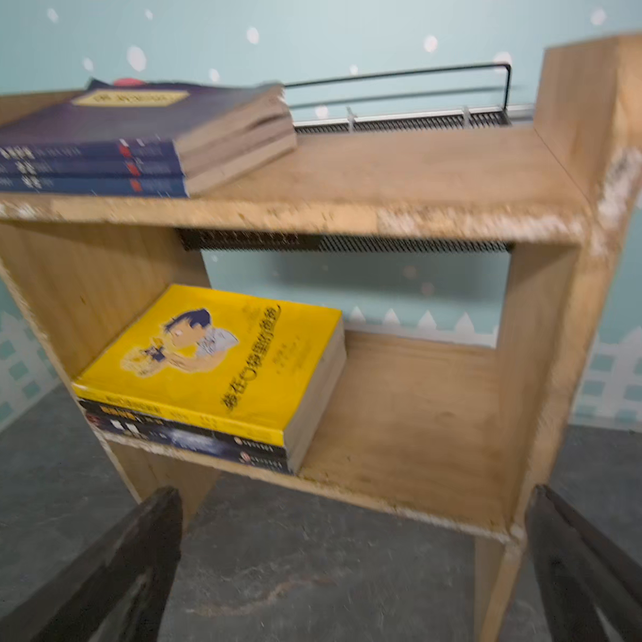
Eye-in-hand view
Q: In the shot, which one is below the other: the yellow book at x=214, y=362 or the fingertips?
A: The fingertips
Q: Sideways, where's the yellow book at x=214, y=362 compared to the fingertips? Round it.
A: 12 cm left
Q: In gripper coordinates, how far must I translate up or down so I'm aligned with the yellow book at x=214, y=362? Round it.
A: 10 cm down
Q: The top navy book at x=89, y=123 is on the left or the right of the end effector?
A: Left
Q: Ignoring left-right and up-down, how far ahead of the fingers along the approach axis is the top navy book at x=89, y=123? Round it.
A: Approximately 19 cm
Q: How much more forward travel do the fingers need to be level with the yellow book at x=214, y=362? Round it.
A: Approximately 21 cm
